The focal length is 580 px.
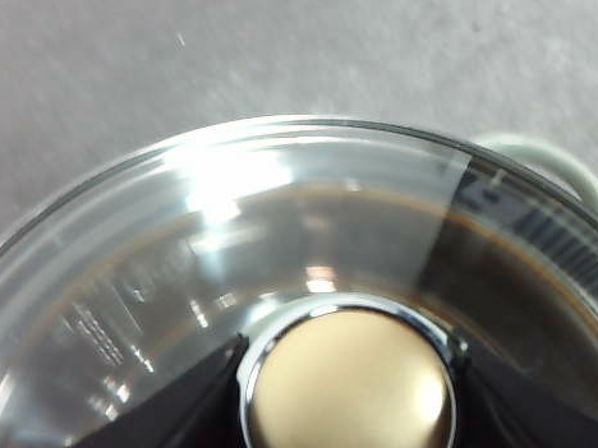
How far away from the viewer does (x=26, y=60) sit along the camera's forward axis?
43.2 centimetres

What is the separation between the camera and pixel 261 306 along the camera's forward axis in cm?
21.3

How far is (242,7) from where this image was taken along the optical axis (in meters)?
0.462

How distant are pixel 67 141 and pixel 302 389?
0.334 metres

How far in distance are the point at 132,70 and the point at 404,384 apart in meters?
0.375

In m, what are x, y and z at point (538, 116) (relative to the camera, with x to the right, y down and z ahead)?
(0.170, -0.077, 0.402)

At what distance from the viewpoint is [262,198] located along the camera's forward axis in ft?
0.686

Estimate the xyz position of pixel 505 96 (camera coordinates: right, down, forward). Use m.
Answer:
(0.149, -0.093, 0.412)

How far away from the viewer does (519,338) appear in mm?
204

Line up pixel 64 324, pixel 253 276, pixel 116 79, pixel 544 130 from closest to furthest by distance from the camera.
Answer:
pixel 64 324 → pixel 253 276 → pixel 544 130 → pixel 116 79

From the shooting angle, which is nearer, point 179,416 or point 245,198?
point 179,416

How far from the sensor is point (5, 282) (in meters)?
0.182

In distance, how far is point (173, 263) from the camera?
0.205 meters

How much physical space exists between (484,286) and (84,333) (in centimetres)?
13.8

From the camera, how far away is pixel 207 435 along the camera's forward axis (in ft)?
0.322

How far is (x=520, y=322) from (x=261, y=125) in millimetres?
116

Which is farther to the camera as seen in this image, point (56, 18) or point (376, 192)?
point (56, 18)

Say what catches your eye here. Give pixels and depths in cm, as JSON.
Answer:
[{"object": "lid", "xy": [312, 261], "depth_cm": 21.6}]
